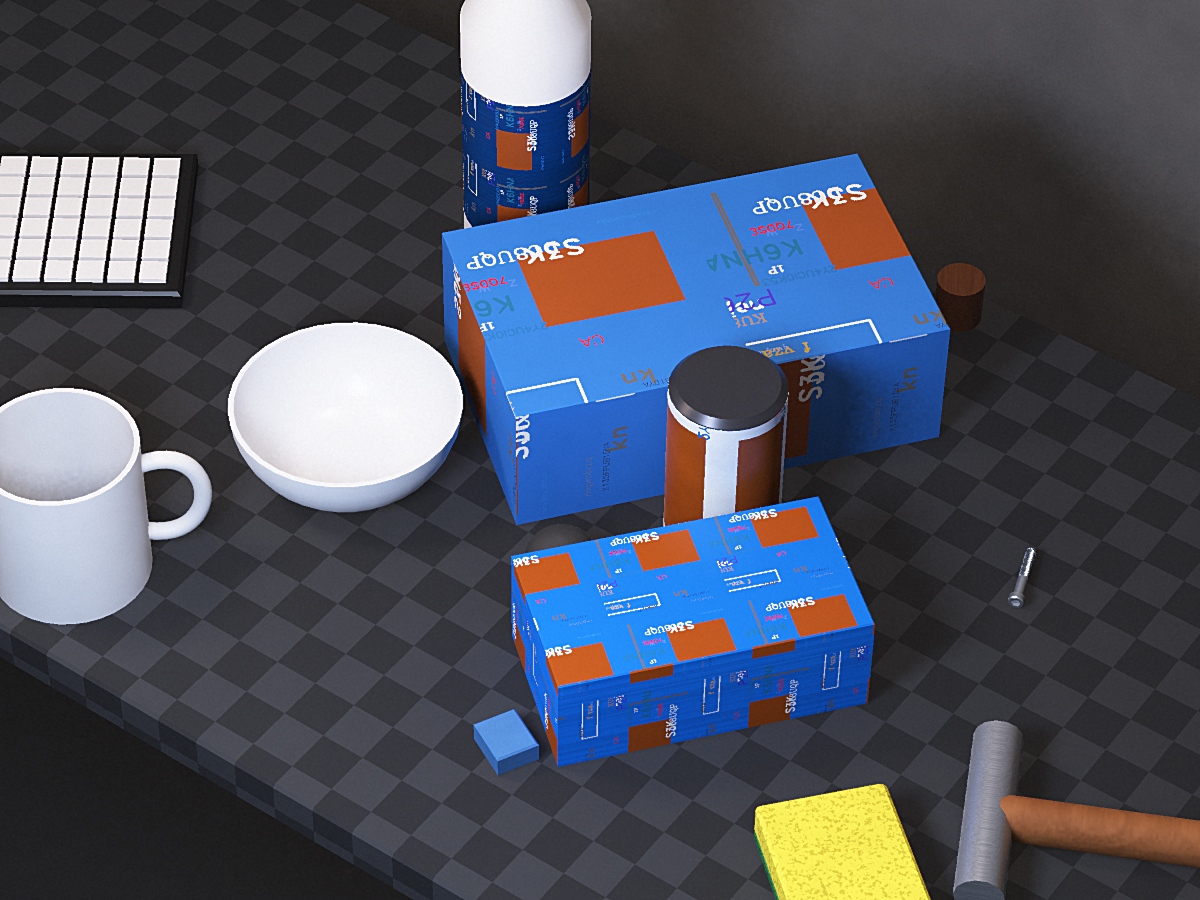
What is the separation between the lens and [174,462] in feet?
6.823

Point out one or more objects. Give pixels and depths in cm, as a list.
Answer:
- cylinder (960, 295): 225.6 cm
- box (690, 630): 201.6 cm

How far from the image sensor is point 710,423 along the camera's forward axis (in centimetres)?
205.0

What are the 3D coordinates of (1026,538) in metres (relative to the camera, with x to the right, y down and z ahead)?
(0.243, 0.050, 2.157)

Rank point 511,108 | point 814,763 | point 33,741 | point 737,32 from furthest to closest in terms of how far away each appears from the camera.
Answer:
point 33,741, point 737,32, point 511,108, point 814,763

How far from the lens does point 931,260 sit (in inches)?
103.86

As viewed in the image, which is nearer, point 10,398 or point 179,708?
point 179,708

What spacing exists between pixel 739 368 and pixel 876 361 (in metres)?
0.110

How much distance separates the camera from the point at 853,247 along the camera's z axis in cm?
219.7

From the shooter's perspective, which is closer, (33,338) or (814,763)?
(814,763)

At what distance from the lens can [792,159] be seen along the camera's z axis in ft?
8.735

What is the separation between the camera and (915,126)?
8.426ft

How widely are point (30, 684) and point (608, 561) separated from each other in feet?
3.344

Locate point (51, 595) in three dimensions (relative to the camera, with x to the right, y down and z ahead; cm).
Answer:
(-30.2, 8.0, 208.6)

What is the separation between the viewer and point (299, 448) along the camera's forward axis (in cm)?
219.5

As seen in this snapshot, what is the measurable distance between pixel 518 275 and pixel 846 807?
0.389m

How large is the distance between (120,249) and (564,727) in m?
0.476

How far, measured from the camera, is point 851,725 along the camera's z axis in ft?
6.749
